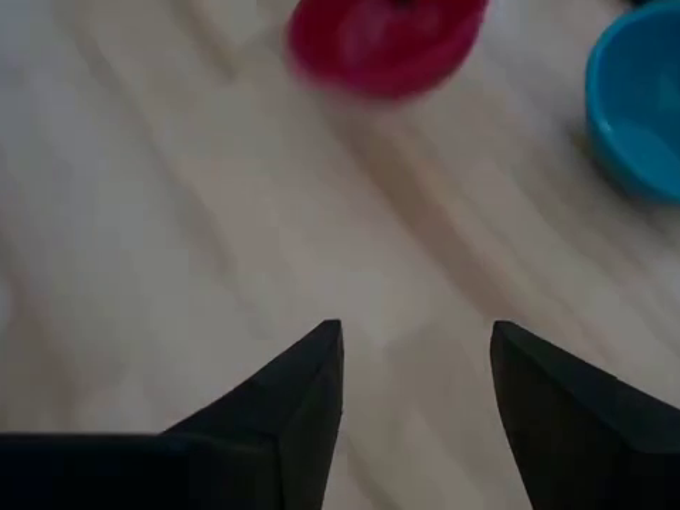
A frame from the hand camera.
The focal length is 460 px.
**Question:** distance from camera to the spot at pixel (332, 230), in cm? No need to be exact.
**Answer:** about 33 cm

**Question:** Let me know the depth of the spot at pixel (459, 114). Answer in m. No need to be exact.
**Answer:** about 0.35 m

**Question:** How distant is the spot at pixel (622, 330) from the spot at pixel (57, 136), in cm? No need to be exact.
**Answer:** about 44 cm

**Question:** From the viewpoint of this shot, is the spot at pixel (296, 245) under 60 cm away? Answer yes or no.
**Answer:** yes

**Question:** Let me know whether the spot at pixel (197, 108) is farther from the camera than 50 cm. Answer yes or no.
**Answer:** no

